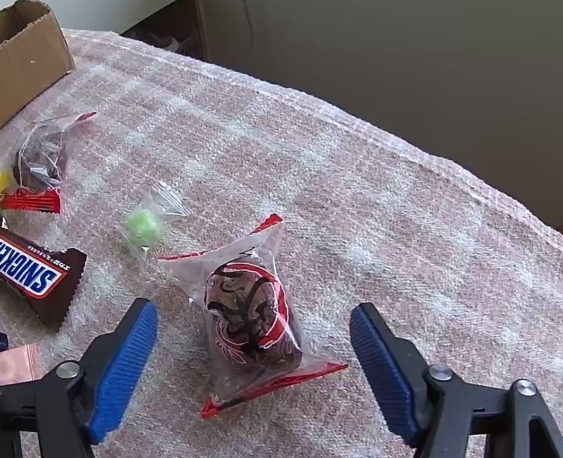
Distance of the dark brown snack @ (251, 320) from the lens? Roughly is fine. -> 10 cm
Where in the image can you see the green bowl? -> not in frame
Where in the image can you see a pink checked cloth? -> (408, 230)
